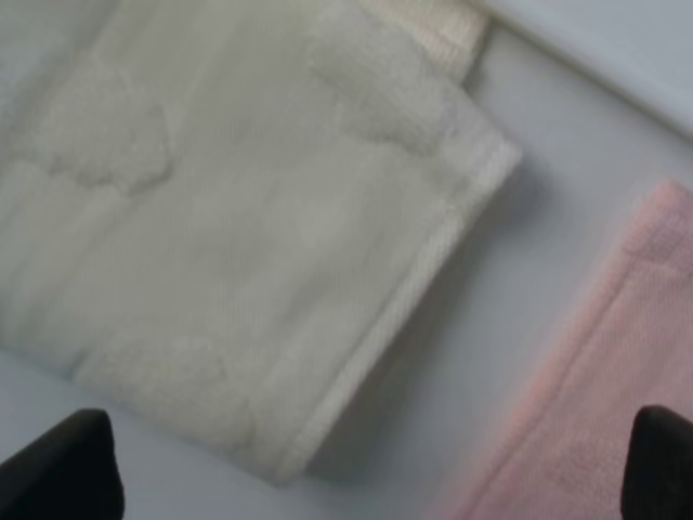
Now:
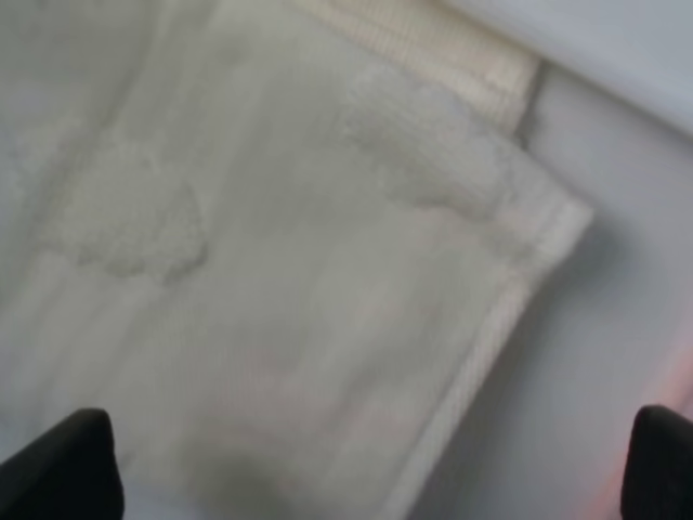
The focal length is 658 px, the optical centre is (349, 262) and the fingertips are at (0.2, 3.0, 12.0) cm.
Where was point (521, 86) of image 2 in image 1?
[470, 41]
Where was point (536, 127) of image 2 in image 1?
[482, 83]
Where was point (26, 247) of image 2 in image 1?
[2, 155]
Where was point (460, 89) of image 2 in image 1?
[415, 35]
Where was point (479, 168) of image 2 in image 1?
[426, 104]
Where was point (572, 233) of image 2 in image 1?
[503, 169]
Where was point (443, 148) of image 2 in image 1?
[396, 84]
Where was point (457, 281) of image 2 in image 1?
[400, 210]
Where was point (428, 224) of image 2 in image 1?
[377, 157]
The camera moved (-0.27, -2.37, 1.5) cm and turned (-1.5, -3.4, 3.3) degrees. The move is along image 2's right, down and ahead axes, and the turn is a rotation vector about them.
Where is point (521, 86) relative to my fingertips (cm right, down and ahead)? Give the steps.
Match in image 1: (470, 41)
Lens distortion: small
Corrected for the turn = (470, 41) rotated by (1.5, 3.4, -3.3) degrees = (498, 11)
Shift in y = 11 - 86 = -75 px
Pixels from centre = 11 - 262 = -251 px
Depth = (focal length * move down - pixels from centre * move ahead) / shift = (658 * (-2.37) - (-251) * 1.5) / (-75) = (-1559.46 - (-376.5)) / (-75) = -1182.96 / (-75) = 15.8 cm
Right of the camera = (x - centre x) * depth / focal length = (521 - 349) * 15.8 / 658 = 4.1 cm
Down from the camera = (y - centre y) * depth / focal length = (86 - 262) * 15.8 / 658 = -4.2 cm
Offset = (right, down, depth) - fingertips = (4.1, -4.2, 15.8) - (0.2, 3.0, 12.0) = (3.9, -7.2, 3.8) cm
Between the fingers? no
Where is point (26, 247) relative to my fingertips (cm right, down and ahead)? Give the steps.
Match in image 1: (2, 155)
Lens distortion: small
Corrected for the turn = (2, 155) rotated by (1.5, 3.4, -3.3) degrees = (43, 159)
Shift in y = 159 - 247 = -88 px
Pixels from centre = 159 - 262 = -103 px
Depth = (focal length * move down - pixels from centre * move ahead) / shift = (658 * (-2.37) - (-103) * 1.5) / (-88) = (-1559.46 - (-154.5)) / (-88) = -1404.96 / (-88) = 16.0 cm
Right of the camera: about -7.7 cm
Down from the camera: about -0.3 cm
Offset = (right, down, depth) - fingertips = (-7.7, -0.3, 16.0) - (0.2, 3.0, 12.0) = (-7.9, -3.3, 4.0) cm
Between the fingers? no
